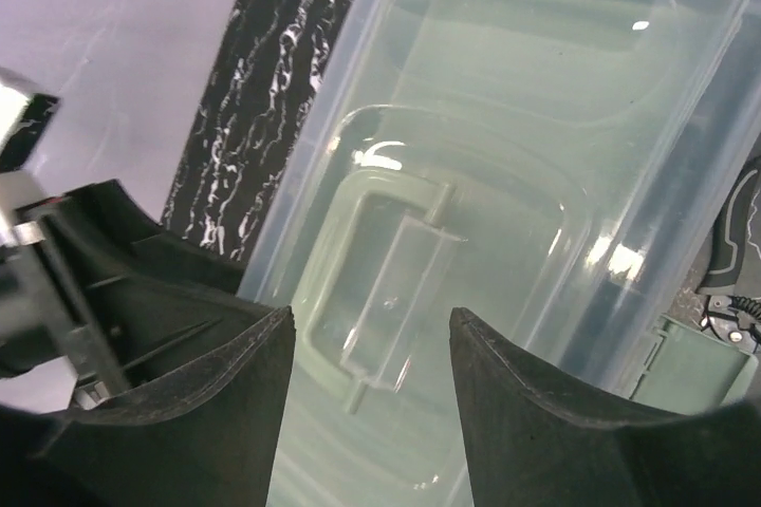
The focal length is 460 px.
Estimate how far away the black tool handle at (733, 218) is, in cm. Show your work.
Physical span ≈ 9.9 cm
Opposite edges: (715, 293), (748, 160)
Apparent span = sqrt((748 - 715)^2 + (293 - 160)^2) = 137 px
Distance from the camera = focal length * physical span / apparent span = 460 * 9.9 / 137 = 33.2 cm
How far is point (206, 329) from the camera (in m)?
0.212
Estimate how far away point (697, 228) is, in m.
0.164
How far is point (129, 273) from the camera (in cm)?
19.8
